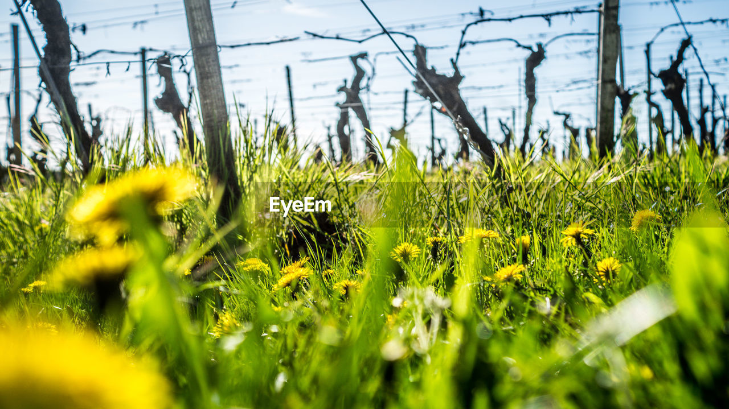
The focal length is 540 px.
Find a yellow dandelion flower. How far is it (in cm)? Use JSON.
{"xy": [125, 190], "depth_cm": 15.5}
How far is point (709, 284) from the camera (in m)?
0.18
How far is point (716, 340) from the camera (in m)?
0.18
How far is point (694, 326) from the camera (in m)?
0.18
